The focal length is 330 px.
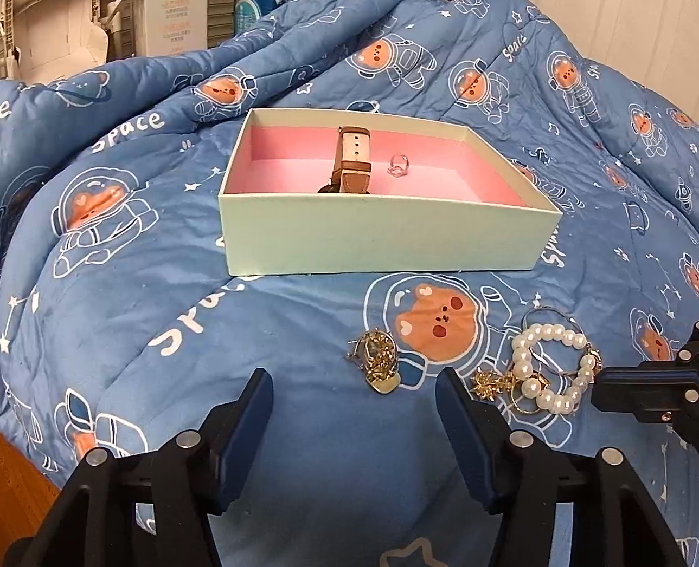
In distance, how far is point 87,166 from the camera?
19.3 cm

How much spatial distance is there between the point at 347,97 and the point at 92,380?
15.62 inches

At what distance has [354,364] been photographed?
0.143 m

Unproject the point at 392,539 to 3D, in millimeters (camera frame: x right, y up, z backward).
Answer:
(15, -88, -89)

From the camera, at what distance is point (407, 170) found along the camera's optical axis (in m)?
0.283

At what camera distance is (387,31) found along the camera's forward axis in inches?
15.73

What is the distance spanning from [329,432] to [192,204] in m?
0.172

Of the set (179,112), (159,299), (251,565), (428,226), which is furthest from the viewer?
(179,112)

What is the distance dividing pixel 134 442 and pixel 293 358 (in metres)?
0.078

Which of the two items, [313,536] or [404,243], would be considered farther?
[404,243]

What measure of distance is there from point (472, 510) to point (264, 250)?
0.150 meters

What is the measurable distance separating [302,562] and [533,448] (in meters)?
0.083

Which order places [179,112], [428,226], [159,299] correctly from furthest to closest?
[179,112] → [428,226] → [159,299]

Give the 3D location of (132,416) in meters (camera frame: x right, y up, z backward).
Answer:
(-0.088, -0.053, -0.106)

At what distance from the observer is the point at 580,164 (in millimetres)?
401

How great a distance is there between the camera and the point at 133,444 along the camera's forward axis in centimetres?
10.1

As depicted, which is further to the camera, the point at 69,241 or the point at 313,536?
the point at 69,241

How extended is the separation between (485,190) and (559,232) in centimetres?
8.0

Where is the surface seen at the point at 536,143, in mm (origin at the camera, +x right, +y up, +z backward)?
(278, 210, -410)

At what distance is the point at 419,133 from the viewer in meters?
0.277

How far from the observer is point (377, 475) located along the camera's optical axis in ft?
0.349

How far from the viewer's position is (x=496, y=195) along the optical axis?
24.6 centimetres

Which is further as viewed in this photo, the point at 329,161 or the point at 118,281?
the point at 329,161
